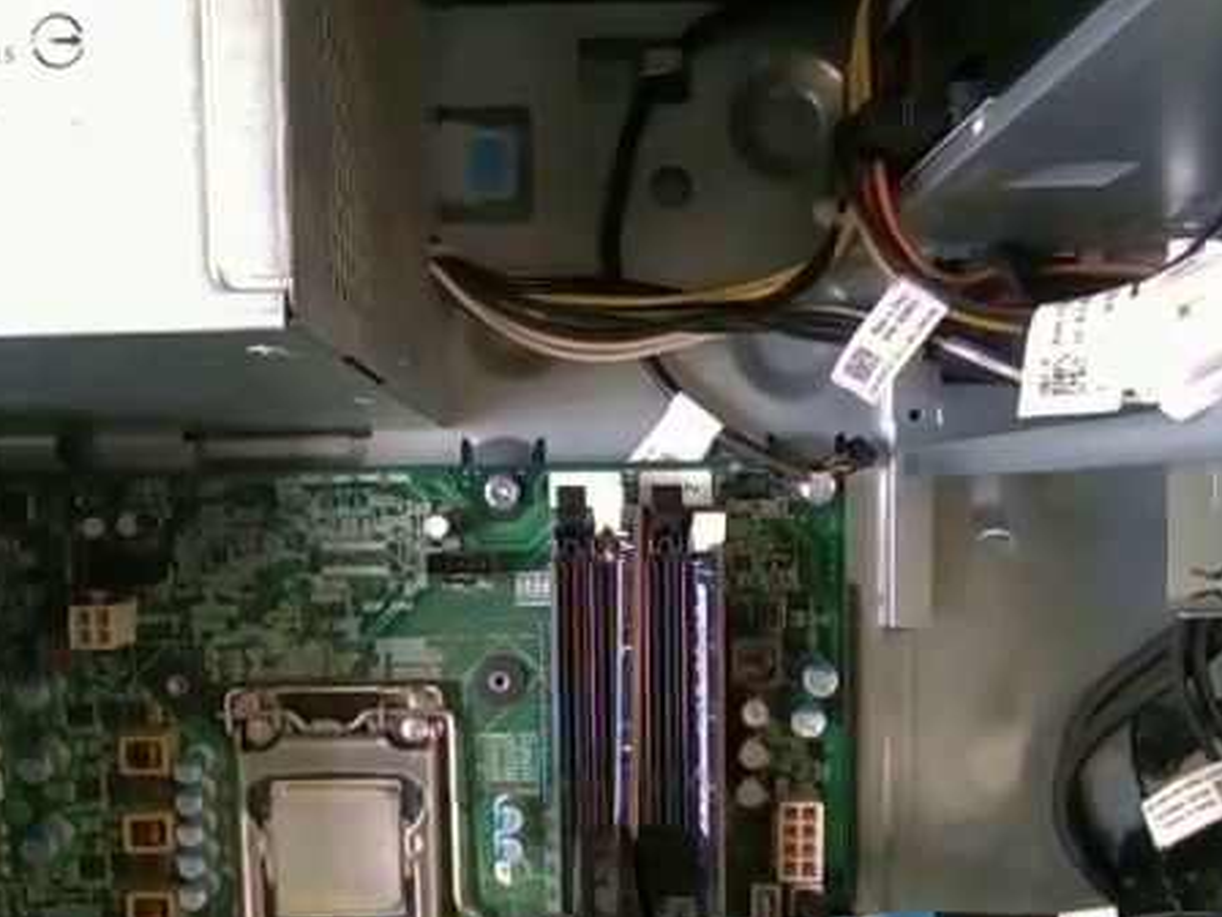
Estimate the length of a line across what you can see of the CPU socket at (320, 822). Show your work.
Real size ~ 5.0 cm
Opposite edges: (243, 830), (460, 810)
Size in pixels = sqrt((460 - 243)**2 + (830 - 810)**2) = 218 px
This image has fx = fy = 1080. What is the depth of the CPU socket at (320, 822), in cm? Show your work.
Distance from the camera = focal length * real size / size in pixels = 1080 * 5.0 / 218 = 24.8 cm
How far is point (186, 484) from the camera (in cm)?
24.8
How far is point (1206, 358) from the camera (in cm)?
12.7
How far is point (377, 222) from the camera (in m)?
0.16
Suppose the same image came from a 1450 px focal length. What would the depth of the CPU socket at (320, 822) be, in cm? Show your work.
Distance from the camera = focal length * real size / size in pixels = 1450 * 5.0 / 218 = 33.3 cm
